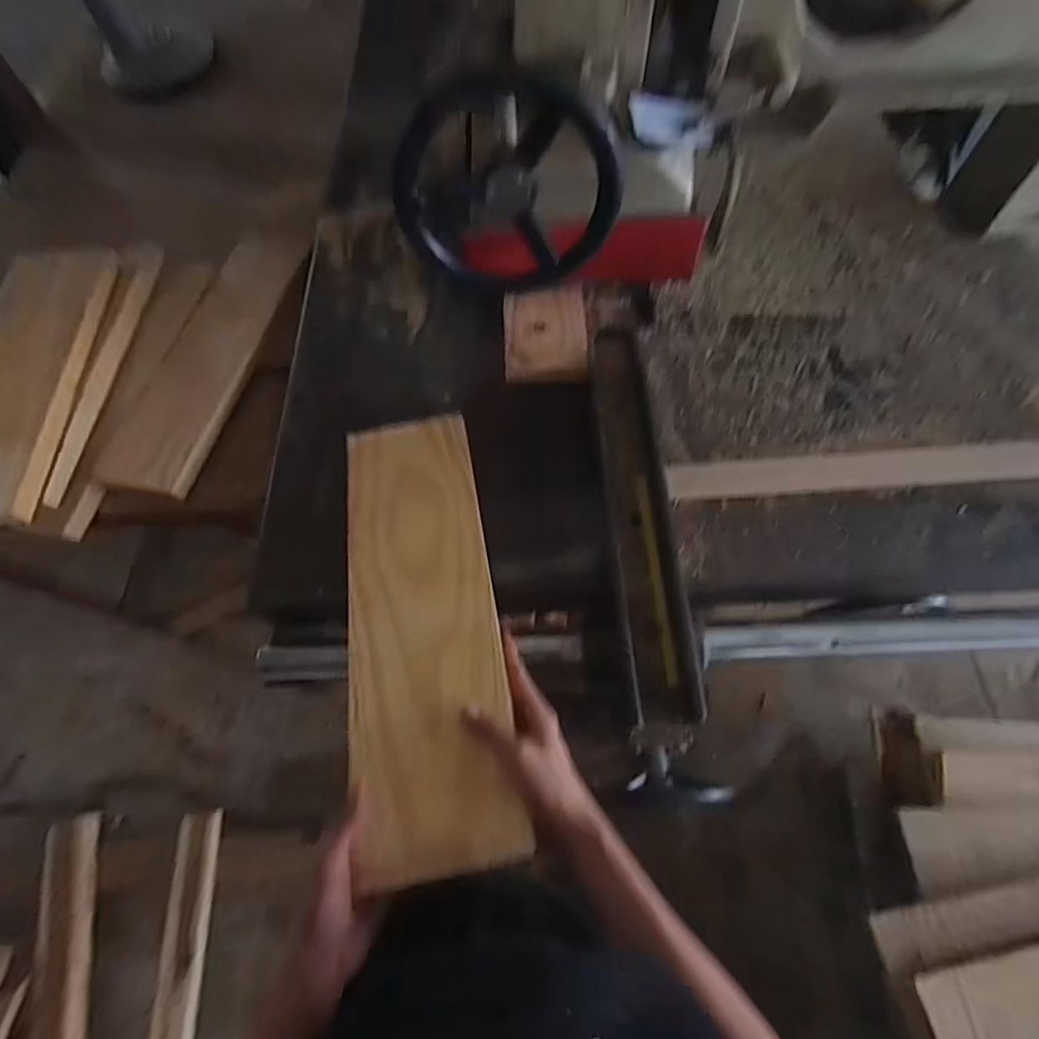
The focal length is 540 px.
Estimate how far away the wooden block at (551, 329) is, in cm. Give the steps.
Endpoints: (546, 289), (545, 381)
Real size ≈ 13.0 cm
Size in the image = √((546 − 545)² + (381 − 289)²) = 92 px
Distance = focal length × real size / size in the image = 540 × 13.0 / 92 = 76.3 cm
